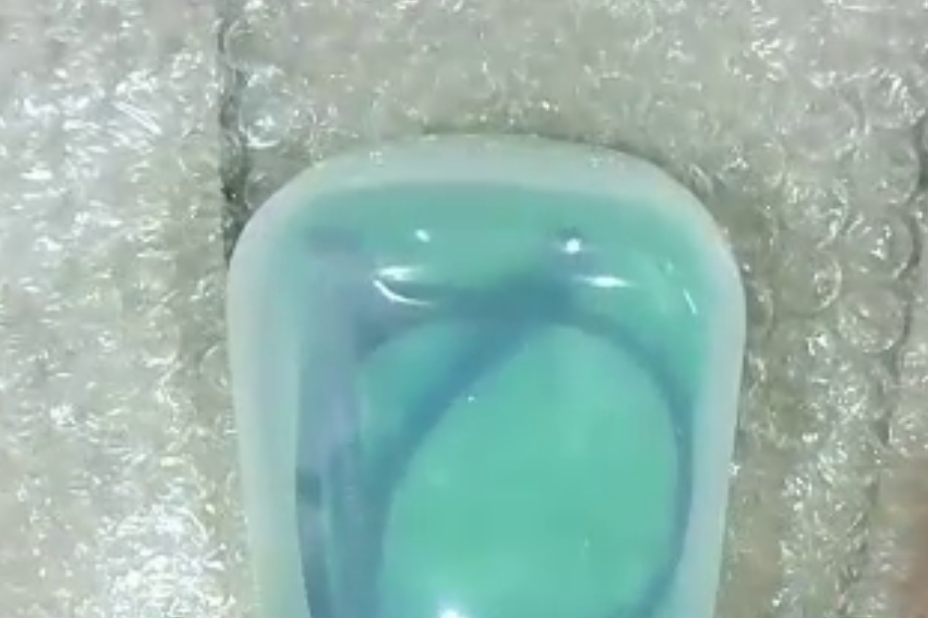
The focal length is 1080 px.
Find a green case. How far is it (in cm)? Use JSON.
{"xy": [481, 535], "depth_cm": 13.5}
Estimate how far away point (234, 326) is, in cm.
13.5
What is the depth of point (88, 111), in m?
0.130
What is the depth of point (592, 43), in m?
0.123
